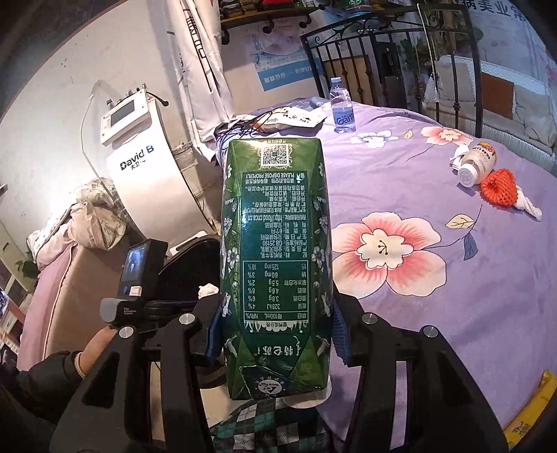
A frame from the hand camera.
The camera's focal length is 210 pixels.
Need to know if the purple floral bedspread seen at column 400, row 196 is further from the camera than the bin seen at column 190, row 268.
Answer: no
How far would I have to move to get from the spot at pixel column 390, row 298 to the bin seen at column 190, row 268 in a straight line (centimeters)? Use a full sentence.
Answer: The real-world distance between the spot at pixel column 390, row 298 and the bin seen at column 190, row 268 is approximately 42.0 centimeters.
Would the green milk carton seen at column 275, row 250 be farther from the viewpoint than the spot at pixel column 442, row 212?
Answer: no
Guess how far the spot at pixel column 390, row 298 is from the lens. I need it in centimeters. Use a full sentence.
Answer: The spot at pixel column 390, row 298 is at a depth of 19.2 centimeters.
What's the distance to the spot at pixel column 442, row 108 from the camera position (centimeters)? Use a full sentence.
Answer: The z-distance from the camera to the spot at pixel column 442, row 108 is 97.0 centimeters.
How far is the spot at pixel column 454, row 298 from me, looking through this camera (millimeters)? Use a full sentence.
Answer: Relative to the camera, the spot at pixel column 454, row 298 sits at a depth of 157 millimeters.
